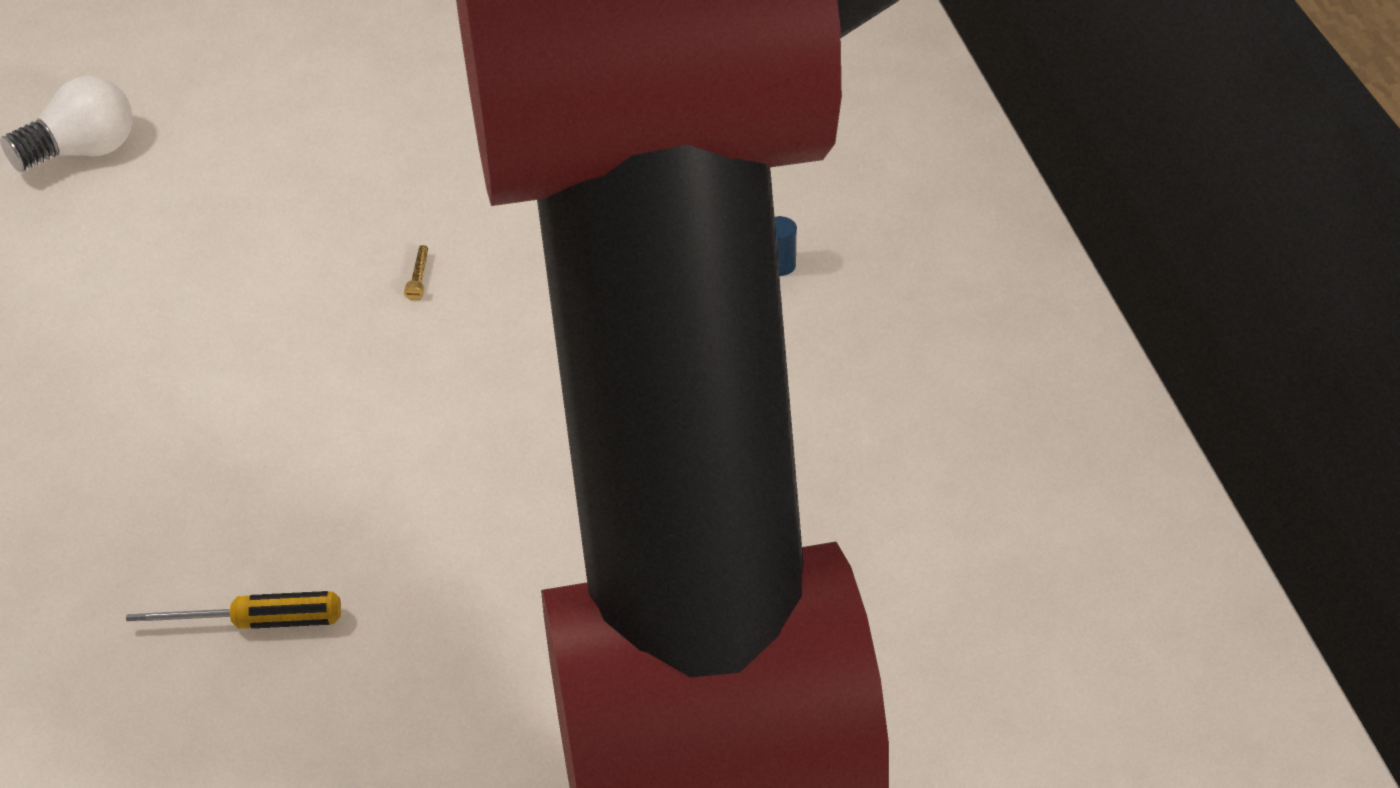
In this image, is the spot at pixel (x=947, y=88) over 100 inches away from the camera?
No
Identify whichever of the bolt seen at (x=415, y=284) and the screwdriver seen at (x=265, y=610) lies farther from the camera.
The bolt
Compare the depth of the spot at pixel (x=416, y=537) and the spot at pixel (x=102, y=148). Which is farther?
The spot at pixel (x=102, y=148)
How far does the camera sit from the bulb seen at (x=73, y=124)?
47.1 inches
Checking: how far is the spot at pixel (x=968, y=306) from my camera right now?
44.0 inches
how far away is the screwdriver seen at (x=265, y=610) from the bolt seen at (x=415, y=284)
9.8 inches
